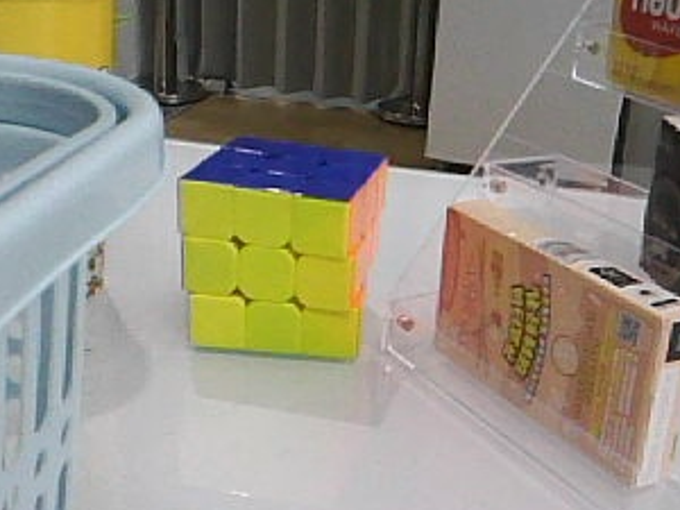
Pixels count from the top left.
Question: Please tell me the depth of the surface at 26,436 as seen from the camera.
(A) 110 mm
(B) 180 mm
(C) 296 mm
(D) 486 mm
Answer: C

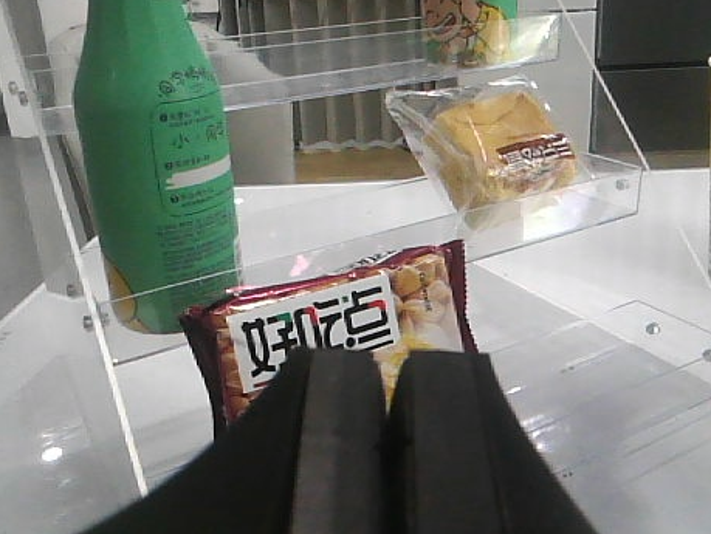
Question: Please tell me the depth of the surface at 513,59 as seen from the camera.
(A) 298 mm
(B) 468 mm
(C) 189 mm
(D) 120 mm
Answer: B

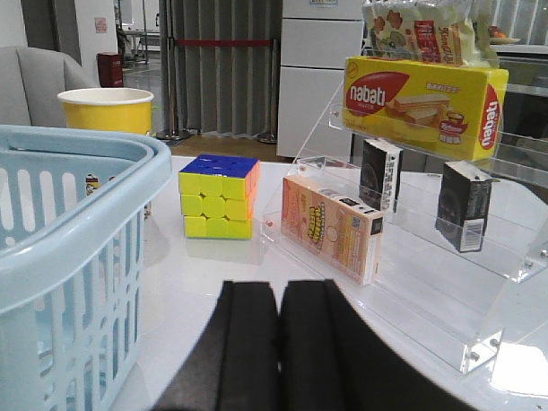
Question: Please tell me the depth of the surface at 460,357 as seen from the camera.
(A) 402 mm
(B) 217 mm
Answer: A

